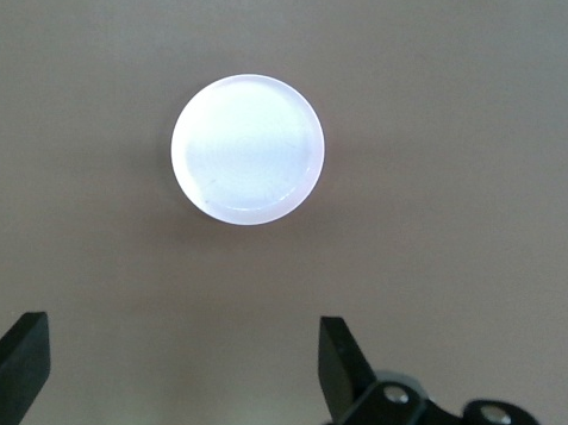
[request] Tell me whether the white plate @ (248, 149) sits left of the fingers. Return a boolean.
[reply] False
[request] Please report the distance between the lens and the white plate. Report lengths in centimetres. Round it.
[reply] 57 centimetres
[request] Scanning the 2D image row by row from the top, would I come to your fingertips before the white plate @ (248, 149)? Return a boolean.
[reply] False
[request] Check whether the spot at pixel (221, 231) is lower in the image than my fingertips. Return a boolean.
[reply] False
